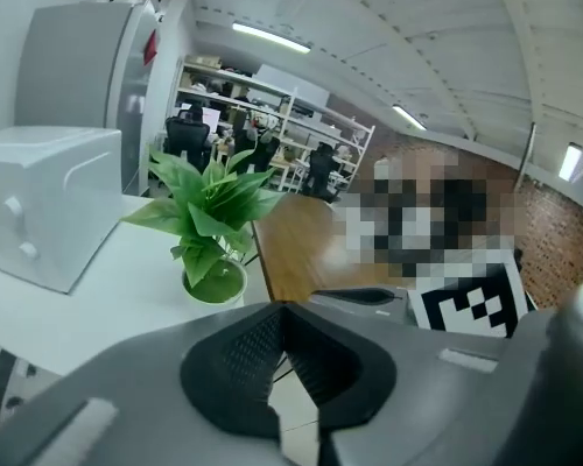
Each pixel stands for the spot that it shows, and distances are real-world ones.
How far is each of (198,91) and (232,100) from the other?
1.781 feet

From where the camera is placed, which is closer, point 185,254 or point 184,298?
point 185,254

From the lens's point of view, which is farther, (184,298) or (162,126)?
(162,126)

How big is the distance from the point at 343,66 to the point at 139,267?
13.698 feet

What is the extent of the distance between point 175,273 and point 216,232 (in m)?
0.29

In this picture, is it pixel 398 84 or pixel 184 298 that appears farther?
pixel 398 84

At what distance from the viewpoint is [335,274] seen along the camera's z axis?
0.59 m

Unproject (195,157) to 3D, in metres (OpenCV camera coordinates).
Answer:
(-1.123, -0.869, 1.778)

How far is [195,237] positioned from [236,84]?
3.35 m

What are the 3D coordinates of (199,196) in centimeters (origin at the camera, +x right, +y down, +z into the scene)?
(-9.5, -3.8, 16.7)

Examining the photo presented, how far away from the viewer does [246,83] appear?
2.26 m

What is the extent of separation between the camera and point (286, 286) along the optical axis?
0.48 m

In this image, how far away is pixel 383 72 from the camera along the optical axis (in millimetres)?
2301

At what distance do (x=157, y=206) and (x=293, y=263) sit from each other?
0.45 meters

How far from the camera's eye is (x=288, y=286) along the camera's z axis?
1.569 ft

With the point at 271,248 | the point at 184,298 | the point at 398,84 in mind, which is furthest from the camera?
the point at 398,84

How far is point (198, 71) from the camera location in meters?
1.84

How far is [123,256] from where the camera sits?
1.010ft

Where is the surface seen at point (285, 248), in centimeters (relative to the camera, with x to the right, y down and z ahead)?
(-2.3, 5.6, 62.2)

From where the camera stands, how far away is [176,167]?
0.504 ft

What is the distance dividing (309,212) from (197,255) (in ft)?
2.78

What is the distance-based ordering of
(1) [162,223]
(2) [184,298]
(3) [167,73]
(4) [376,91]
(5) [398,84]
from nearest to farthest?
1. (1) [162,223]
2. (2) [184,298]
3. (3) [167,73]
4. (5) [398,84]
5. (4) [376,91]

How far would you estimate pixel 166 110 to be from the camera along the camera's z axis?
5.972ft
